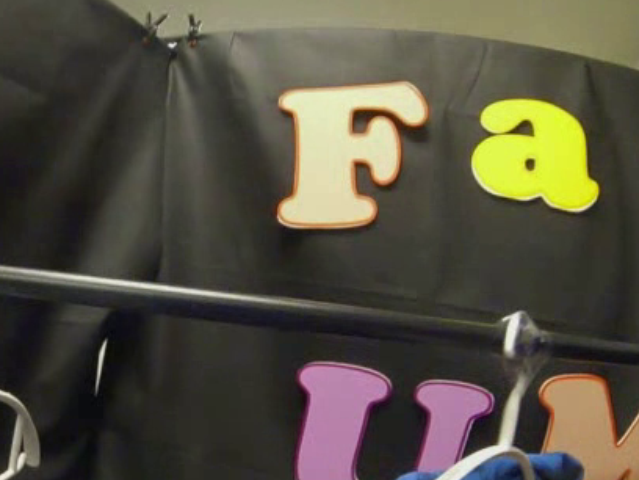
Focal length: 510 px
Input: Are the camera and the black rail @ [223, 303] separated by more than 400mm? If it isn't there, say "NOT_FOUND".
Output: No
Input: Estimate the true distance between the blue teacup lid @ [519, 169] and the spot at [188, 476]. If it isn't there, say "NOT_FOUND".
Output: NOT_FOUND
